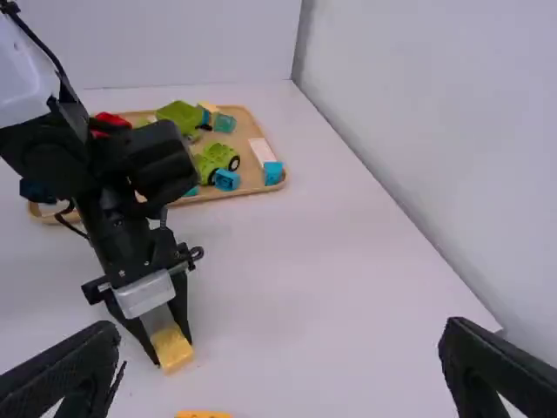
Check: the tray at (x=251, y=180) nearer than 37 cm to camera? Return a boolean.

false

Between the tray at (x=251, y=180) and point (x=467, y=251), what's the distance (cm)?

about 34.8 cm

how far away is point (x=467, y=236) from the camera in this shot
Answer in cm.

about 49.1 cm

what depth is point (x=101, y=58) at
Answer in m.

about 0.691 m

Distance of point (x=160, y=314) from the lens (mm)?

about 369 mm

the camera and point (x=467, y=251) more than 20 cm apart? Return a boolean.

true

